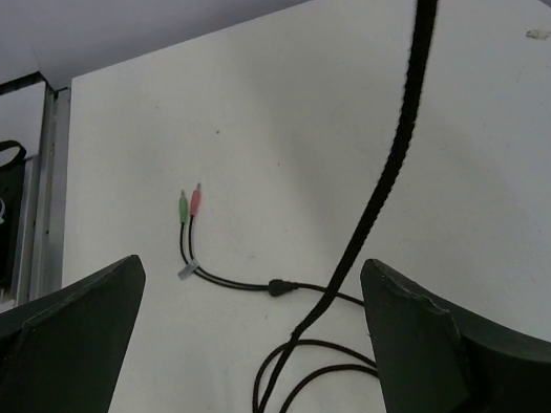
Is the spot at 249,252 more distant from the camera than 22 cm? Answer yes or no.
Yes.
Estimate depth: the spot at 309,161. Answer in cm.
47.7 cm or so.
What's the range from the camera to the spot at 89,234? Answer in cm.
Maybe 46.7 cm.
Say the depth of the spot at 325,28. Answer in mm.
Depth: 642 mm.
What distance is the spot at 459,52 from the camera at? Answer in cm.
55.0 cm.
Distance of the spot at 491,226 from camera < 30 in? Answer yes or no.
Yes.
